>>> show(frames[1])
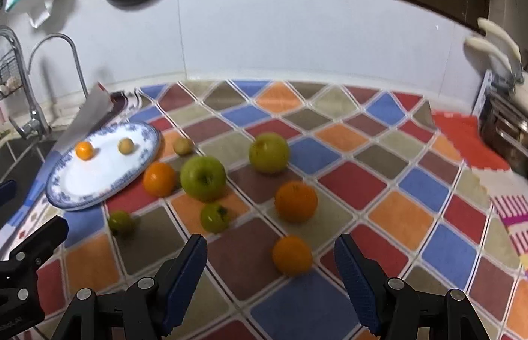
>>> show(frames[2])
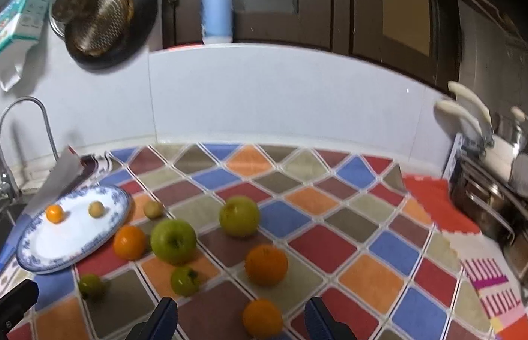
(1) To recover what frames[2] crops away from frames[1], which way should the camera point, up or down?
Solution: down
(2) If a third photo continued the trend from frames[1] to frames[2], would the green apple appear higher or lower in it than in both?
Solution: lower
